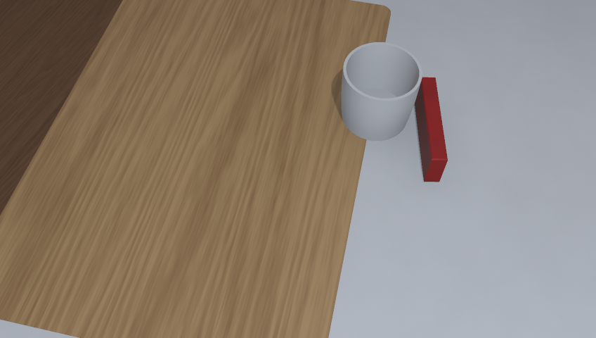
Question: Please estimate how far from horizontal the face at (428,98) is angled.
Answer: ~1°

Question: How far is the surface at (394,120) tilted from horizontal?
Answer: ~87°

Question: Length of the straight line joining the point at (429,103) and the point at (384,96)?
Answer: ~5.0cm

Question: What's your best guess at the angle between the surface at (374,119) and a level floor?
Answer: ~88°

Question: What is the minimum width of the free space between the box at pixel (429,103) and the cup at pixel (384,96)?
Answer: ~0.5cm

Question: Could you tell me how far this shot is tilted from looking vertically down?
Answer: ~34°

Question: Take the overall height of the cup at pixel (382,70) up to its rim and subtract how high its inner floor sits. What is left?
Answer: ~4.9cm

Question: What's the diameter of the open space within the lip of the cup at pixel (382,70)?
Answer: ~5.5cm

